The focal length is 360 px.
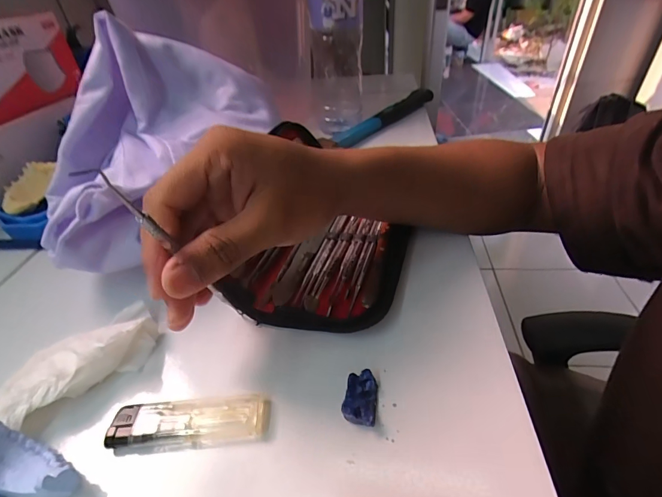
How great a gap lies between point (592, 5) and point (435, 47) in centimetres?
124.9

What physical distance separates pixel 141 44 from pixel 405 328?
340mm

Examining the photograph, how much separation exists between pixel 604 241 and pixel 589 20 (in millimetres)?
1770

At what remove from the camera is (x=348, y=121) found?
50.1cm

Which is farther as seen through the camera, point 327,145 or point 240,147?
point 327,145

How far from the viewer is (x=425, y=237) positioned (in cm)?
30.3

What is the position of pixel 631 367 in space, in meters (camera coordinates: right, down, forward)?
(0.250, 0.099, 0.295)

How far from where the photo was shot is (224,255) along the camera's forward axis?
0.172 m

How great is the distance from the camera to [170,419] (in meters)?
0.197

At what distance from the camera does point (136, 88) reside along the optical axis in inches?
12.68

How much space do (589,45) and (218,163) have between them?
200.6 centimetres

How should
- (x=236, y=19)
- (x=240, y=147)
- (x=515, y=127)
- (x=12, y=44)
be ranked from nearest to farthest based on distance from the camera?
(x=240, y=147) < (x=12, y=44) < (x=236, y=19) < (x=515, y=127)

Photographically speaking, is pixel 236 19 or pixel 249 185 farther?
pixel 236 19

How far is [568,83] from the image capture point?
162.2 centimetres

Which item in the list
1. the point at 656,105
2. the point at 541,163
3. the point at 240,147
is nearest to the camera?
the point at 240,147

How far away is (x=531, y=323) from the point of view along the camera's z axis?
51.4 cm

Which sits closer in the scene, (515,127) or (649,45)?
(649,45)

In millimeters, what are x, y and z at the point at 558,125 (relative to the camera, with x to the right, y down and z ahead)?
(1083, -587, 1696)

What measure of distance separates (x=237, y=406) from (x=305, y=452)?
0.152 feet

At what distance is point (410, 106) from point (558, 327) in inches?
15.07

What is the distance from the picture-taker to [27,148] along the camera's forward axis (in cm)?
39.1

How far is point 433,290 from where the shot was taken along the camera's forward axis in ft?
0.887

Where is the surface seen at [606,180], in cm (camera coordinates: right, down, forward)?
(20.9, -5.2, 27.0)
